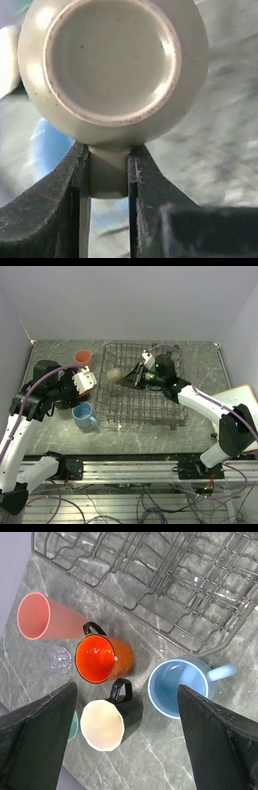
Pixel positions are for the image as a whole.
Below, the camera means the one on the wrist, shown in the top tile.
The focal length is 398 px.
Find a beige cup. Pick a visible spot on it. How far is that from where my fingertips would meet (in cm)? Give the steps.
Where the fingertips would meet: pixel (121, 145), depth: about 14.9 cm
Beige cup: pixel (115, 58), depth: about 11.6 cm
Forward = object depth - fingertip depth = 11.6 - 14.9 = -3.3 cm
Right of the fingertips: about -0.1 cm
Down from the fingertips: about -2.9 cm
Distance = sqrt(forward^2 + right^2 + down^2) = sqrt((-3.3)^2 + (-0.1)^2 + (-2.9)^2) = 4.4 cm
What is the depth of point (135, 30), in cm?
11.5
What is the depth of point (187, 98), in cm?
12.3
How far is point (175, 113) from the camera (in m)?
0.12
